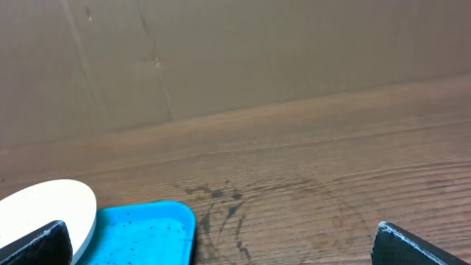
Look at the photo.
tool-frame planar TCP move to the turquoise tray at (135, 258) = 91 millimeters left, 201 millimeters down
fingertip-to-white plate at (59, 200) lateral offset = 216 millimeters left
remaining TCP advance to the turquoise tray = 173 millimeters
measured depth of the white plate at (59, 200) = 419 millimeters
